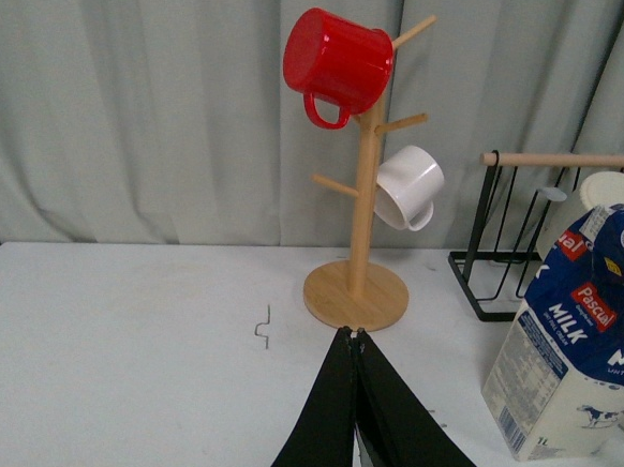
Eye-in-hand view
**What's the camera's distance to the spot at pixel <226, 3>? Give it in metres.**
0.428 metres

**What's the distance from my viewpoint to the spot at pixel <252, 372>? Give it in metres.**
0.422 metres

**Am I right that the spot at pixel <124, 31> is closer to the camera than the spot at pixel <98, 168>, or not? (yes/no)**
Yes

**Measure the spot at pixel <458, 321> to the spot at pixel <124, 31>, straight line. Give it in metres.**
0.483 metres

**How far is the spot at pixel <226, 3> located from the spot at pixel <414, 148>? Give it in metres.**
0.244 metres

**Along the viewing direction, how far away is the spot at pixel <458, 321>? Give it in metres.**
0.497 metres

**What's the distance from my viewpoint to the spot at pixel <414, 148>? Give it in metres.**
0.473 metres

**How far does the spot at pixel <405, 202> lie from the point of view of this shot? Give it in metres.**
0.447 metres

